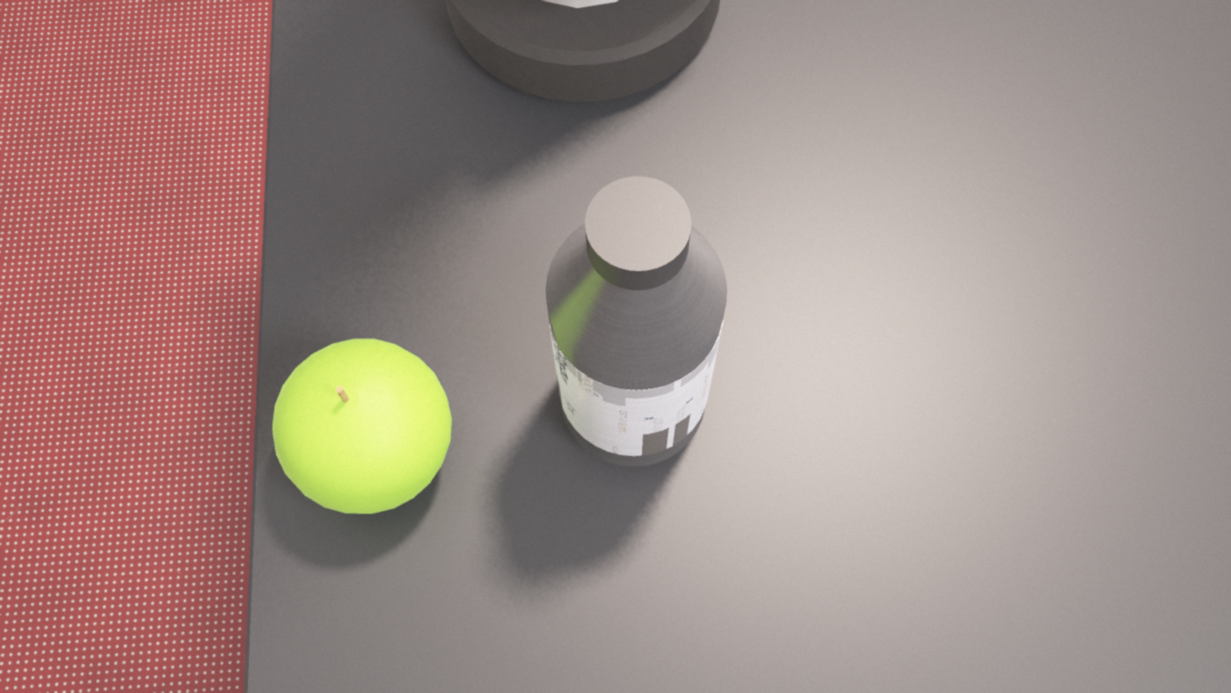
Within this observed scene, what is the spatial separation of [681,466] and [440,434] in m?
0.096

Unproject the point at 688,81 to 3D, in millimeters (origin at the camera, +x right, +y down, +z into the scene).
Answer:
(32, -118, 524)

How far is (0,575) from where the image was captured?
4.073ft

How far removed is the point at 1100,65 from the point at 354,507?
0.374 metres

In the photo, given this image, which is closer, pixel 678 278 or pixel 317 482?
pixel 678 278

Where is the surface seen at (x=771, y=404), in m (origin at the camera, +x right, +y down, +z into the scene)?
(0.062, 0.023, 0.467)

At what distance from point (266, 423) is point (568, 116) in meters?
0.183

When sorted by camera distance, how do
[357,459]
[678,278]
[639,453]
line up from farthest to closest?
[639,453]
[357,459]
[678,278]

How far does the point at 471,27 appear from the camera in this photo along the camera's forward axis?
500 mm

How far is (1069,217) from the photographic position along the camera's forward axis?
0.497m

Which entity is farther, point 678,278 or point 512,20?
point 512,20

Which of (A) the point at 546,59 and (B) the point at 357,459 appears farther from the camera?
(A) the point at 546,59

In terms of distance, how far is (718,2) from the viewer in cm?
52.4

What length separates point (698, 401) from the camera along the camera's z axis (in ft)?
1.378

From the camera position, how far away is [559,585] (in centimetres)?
44.1

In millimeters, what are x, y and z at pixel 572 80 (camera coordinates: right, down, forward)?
(-18, -113, 501)

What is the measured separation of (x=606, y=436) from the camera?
42.8cm

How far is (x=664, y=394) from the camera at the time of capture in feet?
1.262

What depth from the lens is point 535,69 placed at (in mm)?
498

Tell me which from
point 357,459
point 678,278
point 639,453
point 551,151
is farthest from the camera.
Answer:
point 551,151

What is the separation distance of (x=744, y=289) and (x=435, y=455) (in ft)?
0.483

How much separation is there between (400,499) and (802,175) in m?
0.219

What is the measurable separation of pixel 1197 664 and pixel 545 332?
27.3 cm
